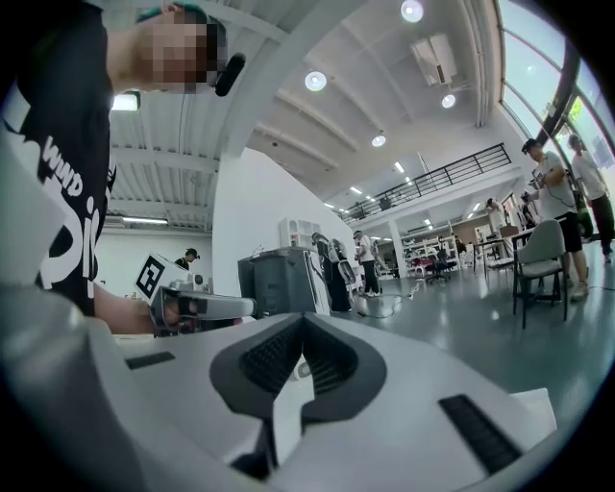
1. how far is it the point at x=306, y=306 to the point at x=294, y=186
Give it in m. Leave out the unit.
3.02
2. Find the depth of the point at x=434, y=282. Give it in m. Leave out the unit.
2.89
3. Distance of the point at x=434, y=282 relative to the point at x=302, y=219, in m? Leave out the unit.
3.68
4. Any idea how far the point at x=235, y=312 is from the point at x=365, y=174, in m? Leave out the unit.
7.46
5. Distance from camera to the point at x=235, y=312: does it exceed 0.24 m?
no
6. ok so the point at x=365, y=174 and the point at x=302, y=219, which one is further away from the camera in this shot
point at x=365, y=174
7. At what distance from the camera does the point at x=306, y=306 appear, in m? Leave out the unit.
1.27
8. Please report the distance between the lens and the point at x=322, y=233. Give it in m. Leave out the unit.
3.60
